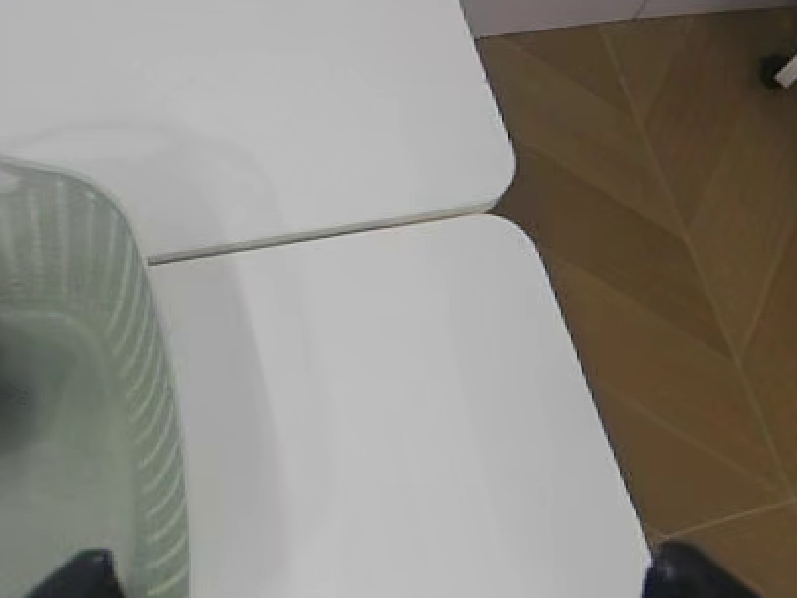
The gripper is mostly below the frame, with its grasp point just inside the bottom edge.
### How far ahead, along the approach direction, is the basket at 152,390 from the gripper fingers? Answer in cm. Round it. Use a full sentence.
The gripper's remaining advance to be level with the basket at 152,390 is 24 cm.

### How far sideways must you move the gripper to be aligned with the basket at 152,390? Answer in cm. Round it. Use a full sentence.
Compared with the fingertips, the basket at 152,390 sits off to the side by 8 cm left.

